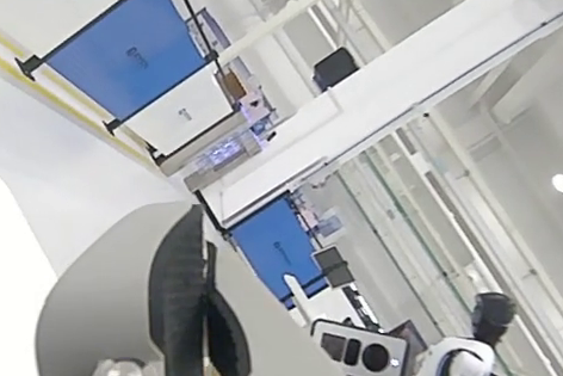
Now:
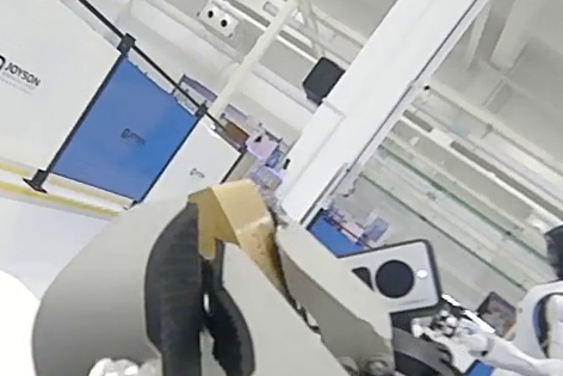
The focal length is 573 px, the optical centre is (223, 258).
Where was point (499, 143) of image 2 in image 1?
[468, 189]
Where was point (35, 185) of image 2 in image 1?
[25, 70]
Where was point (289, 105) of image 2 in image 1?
[294, 79]
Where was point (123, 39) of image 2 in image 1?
out of view
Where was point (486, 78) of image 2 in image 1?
[481, 124]
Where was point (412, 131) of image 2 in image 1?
[396, 148]
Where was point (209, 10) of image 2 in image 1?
out of view
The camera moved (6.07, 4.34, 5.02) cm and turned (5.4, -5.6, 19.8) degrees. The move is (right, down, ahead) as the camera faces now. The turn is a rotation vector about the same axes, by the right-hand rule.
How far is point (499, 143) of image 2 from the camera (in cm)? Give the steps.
Match in image 1: (468, 189)
Lens distortion: small
With the camera's turn undone = (468, 189) rotated by (-5.4, 5.6, -19.8) degrees = (502, 149)
Disparity in y = 149 - 143 = 6 px, too small to triangulate
Depth by eye ~ 663.1 cm
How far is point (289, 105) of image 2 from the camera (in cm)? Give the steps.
Match in image 1: (294, 79)
Lens distortion: small
With the camera's turn undone = (294, 79) rotated by (-5.4, 5.6, -19.8) degrees = (293, 111)
Disparity in y = 111 - 105 = 6 px, too small to triangulate
Depth by eye ~ 683.2 cm
